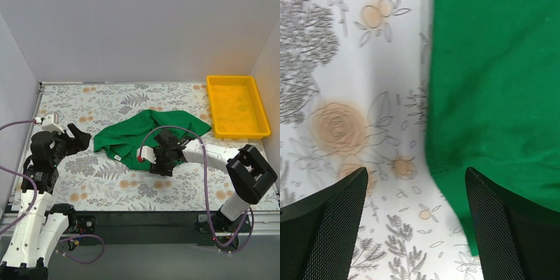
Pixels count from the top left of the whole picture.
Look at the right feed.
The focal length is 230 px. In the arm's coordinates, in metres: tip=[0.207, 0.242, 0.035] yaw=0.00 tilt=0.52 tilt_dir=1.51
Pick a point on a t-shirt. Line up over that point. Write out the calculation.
T-shirt: at (511, 87)
Going straight down, the gripper lands at: (415, 157)
Error right in the picture ≈ 0.063 m
Error up in the picture ≈ 0.051 m
Picture right, in the arm's axes = (cos(yaw), sin(yaw)) = (cos(0.00), sin(0.00)) = (1.000, 0.000)
Picture up, in the arm's axes = (-sin(yaw), cos(yaw)) = (0.000, 1.000)
Move = error right × picture right + error up × picture up = 0.063 × (1.000, 0.000) + 0.051 × (0.000, 1.000) = (0.063, 0.051) m
Goal = tip + move = (0.207, 0.242) + (0.063, 0.051) = (0.270, 0.293) m
Length of the move = √(0.063² + 0.051²) = 0.081 m
Lined up already (within 0.02 m)? 0.081 ≥ 0.02, so no
